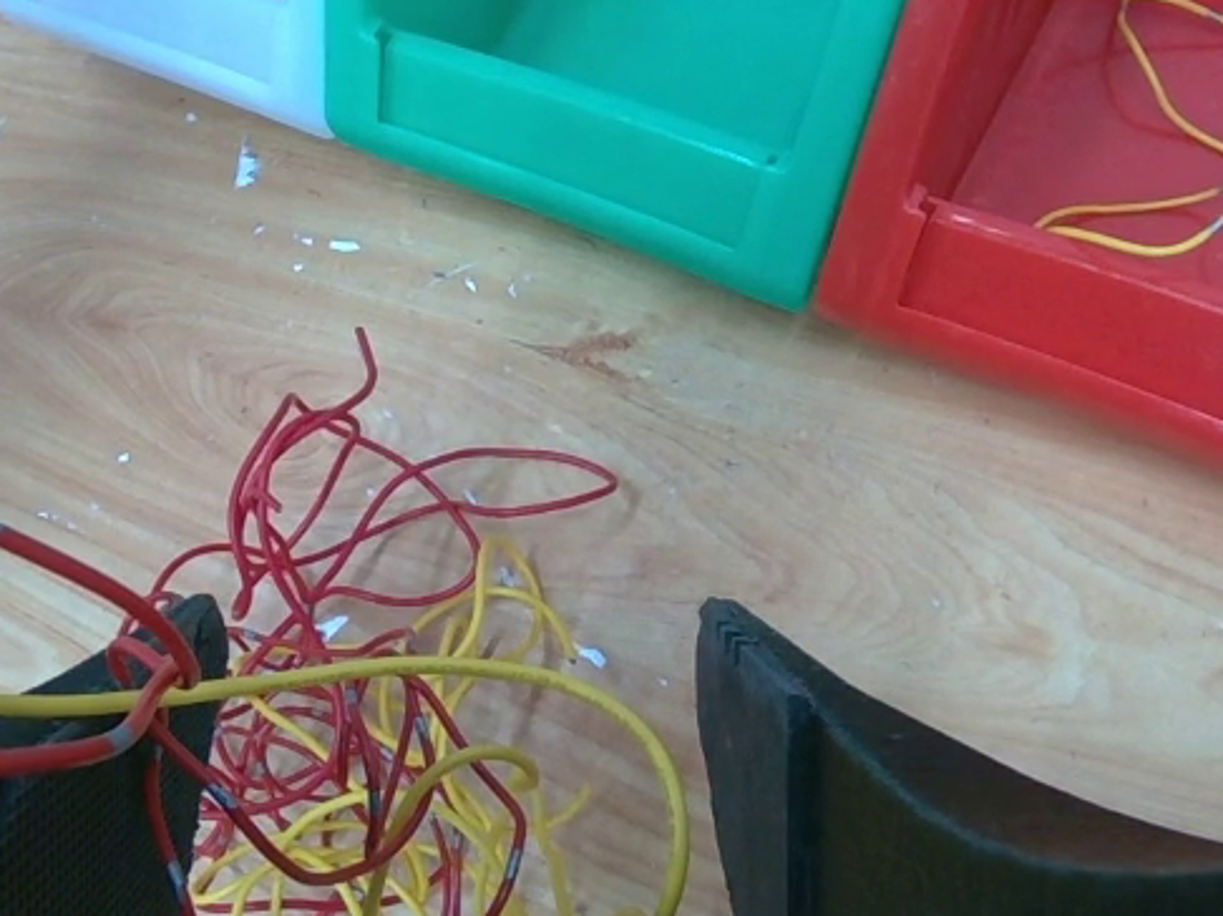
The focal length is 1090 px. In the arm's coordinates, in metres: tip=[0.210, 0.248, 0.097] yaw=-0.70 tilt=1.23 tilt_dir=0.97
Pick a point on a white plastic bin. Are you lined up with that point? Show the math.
White plastic bin: at (184, 23)
Where the gripper would land if it went straight down: (588, 718)
Error right in the picture ≈ -0.089 m
Error up in the picture ≈ 0.165 m
Picture right, in the arm's axes = (cos(yaw), sin(yaw)) = (cos(-0.70), sin(-0.70)) = (0.765, -0.644)
Picture up, in the arm's axes = (-sin(yaw), cos(yaw)) = (0.644, 0.765)
Move = error right * picture right + error up * picture up = -0.089 * (0.765, -0.644) + 0.165 * (0.644, 0.765) = (0.038, 0.184) m
New position = tip + move = (0.210, 0.248) + (0.038, 0.184) = (0.248, 0.432) m
Distance to move = sqrt(0.038^2 + 0.184^2) = 0.188 m
Lined up (within 0.02 m)? 0.188 >= 0.02, so no
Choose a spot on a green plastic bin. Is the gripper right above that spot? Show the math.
Green plastic bin: at (607, 49)
Where the gripper would land if it went straight down: (588, 718)
Error right in the picture ≈ 0.011 m
Error up in the picture ≈ 0.164 m
Picture right, in the arm's axes = (cos(yaw), sin(yaw)) = (cos(-0.70), sin(-0.70)) = (0.765, -0.644)
Picture up, in the arm's axes = (-sin(yaw), cos(yaw)) = (0.644, 0.765)
Move = error right * picture right + error up * picture up = 0.011 * (0.765, -0.644) + 0.164 * (0.644, 0.765) = (0.114, 0.118) m
New position = tip + move = (0.210, 0.248) + (0.114, 0.118) = (0.324, 0.366) m
Distance to move = sqrt(0.114^2 + 0.118^2) = 0.164 m
Lined up (within 0.02 m)? 0.164 >= 0.02, so no
